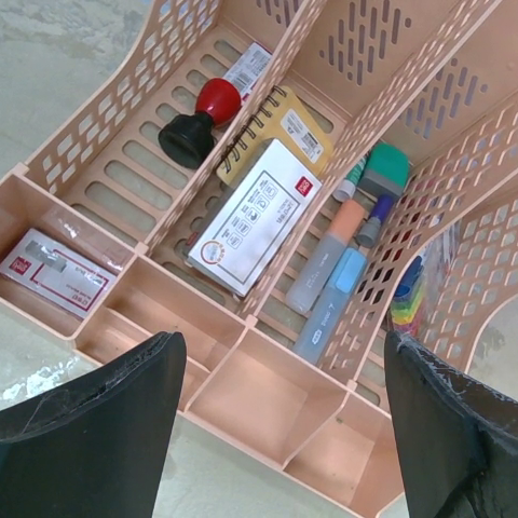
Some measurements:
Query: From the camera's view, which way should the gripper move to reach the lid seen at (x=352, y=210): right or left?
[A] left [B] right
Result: B
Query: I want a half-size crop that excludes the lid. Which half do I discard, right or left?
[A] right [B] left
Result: A
